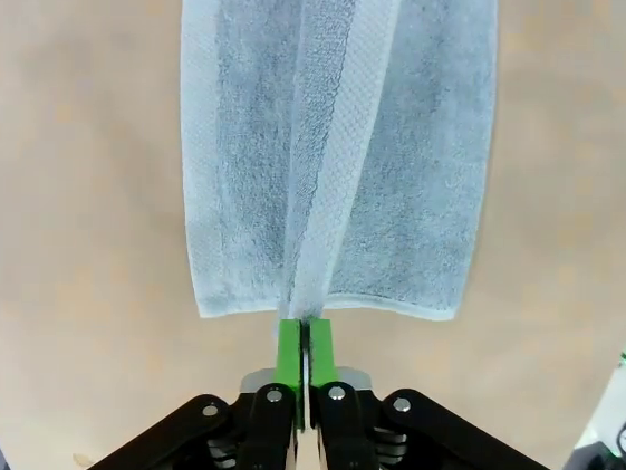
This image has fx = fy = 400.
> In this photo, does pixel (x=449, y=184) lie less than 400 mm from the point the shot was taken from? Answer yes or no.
yes
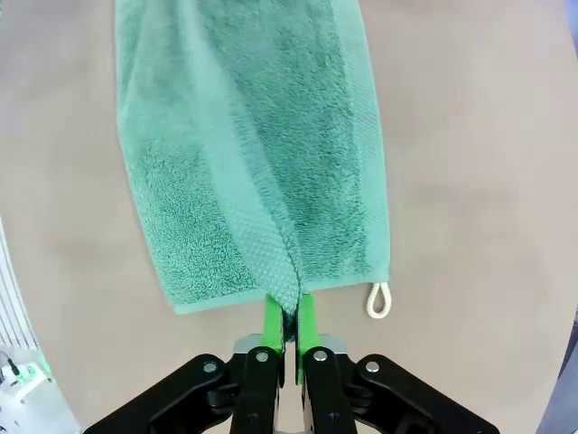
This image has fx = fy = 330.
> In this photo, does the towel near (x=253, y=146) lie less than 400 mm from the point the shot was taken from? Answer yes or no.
yes
